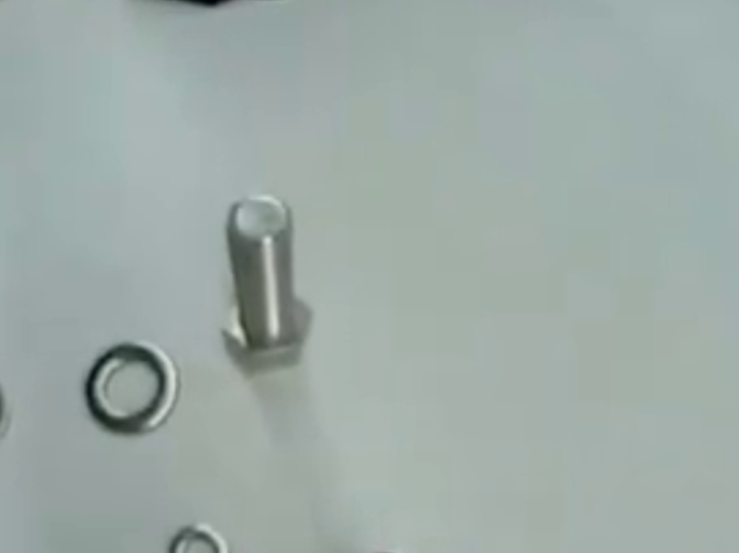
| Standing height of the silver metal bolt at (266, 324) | 67 millimetres |
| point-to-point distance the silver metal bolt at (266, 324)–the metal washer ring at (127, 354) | 59 millimetres |
